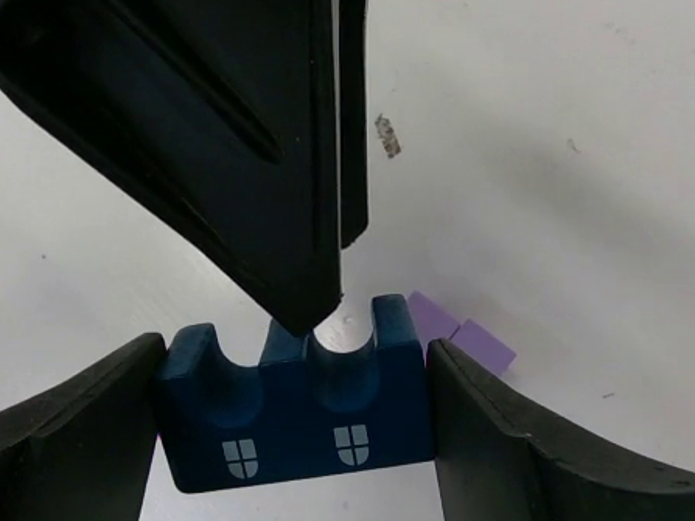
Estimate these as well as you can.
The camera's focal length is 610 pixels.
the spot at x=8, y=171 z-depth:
434 mm.
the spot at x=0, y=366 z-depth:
398 mm.
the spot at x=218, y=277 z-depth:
393 mm.
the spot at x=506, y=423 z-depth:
90 mm.
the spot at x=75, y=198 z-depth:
421 mm.
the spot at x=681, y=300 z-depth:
354 mm.
